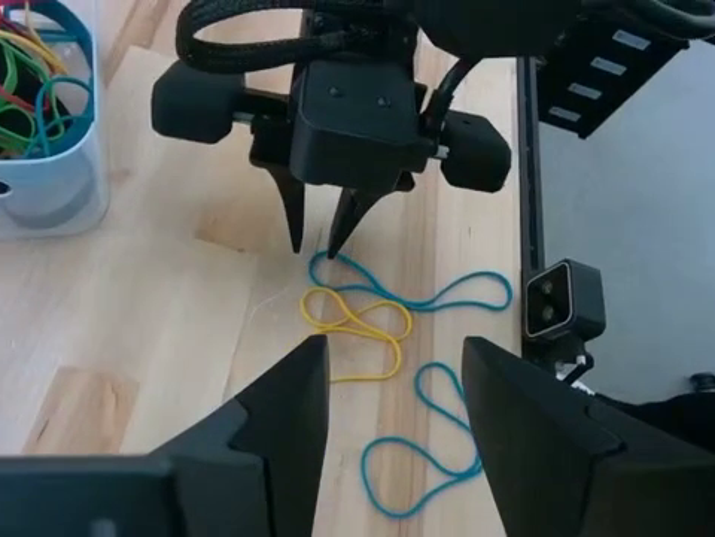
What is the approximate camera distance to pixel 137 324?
0.272 metres

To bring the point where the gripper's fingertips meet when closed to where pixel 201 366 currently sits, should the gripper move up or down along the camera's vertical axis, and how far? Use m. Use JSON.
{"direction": "down", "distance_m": 0.035}

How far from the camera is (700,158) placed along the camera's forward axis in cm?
182.7

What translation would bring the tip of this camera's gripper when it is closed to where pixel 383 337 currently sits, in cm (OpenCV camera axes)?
(0.7, 2.4, 19.7)

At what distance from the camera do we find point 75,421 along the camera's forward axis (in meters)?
0.243

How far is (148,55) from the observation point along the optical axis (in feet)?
1.160

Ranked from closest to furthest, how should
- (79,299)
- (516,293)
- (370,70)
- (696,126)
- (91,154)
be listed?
1. (370,70)
2. (91,154)
3. (79,299)
4. (516,293)
5. (696,126)

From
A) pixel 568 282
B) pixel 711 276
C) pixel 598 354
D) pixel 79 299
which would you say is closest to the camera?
pixel 79 299

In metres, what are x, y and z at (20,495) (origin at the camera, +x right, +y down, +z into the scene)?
(-0.025, 0.017, 0.035)

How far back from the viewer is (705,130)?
191.6cm

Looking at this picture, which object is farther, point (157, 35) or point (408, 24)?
point (157, 35)

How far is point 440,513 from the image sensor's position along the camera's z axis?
271 mm

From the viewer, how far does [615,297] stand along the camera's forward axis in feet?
4.702

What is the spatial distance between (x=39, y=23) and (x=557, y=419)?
16.34 inches

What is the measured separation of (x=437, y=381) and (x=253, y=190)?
0.573ft

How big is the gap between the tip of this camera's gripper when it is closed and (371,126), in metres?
0.115

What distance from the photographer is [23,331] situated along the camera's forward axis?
10.01 inches

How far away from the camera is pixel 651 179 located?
1.699 meters

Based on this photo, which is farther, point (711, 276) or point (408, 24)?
point (711, 276)

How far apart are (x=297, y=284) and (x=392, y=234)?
0.079 m

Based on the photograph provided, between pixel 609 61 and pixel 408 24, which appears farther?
pixel 609 61

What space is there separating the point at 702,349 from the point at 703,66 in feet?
4.606

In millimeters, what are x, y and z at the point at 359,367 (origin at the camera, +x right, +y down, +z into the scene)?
(1, 61, 295)

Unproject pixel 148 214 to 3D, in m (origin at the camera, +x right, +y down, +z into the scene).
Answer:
(-0.132, -0.034, 0.302)

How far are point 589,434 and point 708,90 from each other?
2.577 meters

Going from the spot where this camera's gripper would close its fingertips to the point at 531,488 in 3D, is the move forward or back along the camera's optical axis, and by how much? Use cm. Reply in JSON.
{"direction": "back", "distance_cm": 3.5}

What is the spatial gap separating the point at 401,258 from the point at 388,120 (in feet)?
0.490
